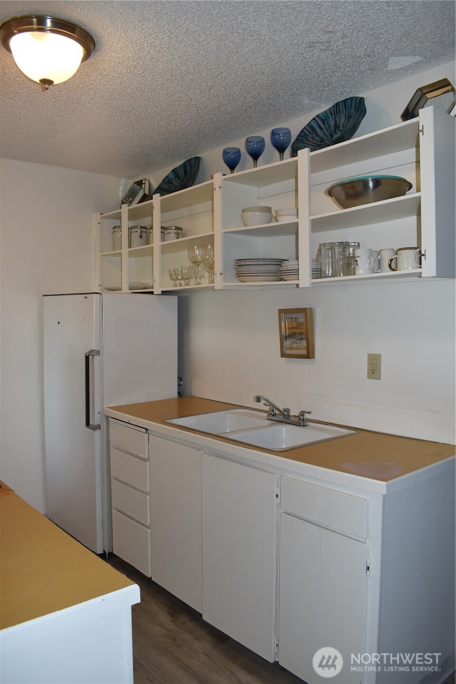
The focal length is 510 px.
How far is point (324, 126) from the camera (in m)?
2.271
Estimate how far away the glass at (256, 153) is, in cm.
261.9
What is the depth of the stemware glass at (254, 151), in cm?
261.9
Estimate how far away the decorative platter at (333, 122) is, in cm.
232.1
